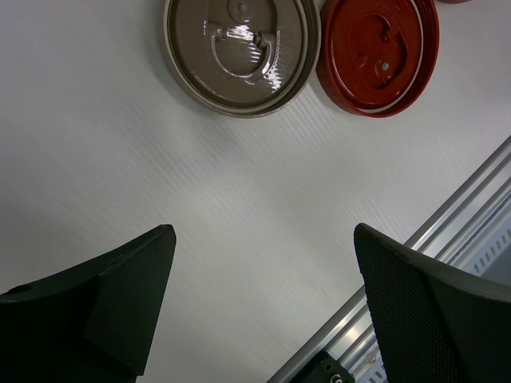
Query: In a mirrored copy of the camera image, which side of the red lid at (380, 43) would the brown lid at (243, 55) appear on: right or left?
Result: right
Query: If this image were shown on a transparent display and viewed from its front, is the red lid at (380, 43) to the left or right of the brown lid at (243, 55)?
Result: right
